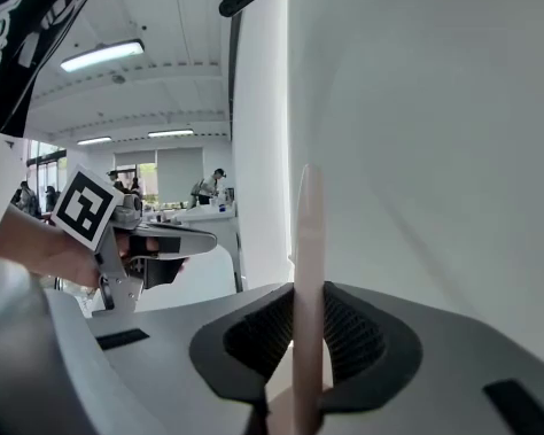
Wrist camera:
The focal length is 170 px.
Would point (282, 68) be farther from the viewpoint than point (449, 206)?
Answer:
Yes.
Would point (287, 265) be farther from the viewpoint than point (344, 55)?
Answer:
Yes.
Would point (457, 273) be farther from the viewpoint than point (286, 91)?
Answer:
No.
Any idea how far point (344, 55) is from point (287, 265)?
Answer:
Around 65.4 cm.
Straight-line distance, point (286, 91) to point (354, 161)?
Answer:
Roughly 47.6 cm.
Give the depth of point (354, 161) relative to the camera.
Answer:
It's 22.8 cm away.
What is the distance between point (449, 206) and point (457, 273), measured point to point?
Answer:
I get 6.3 cm.
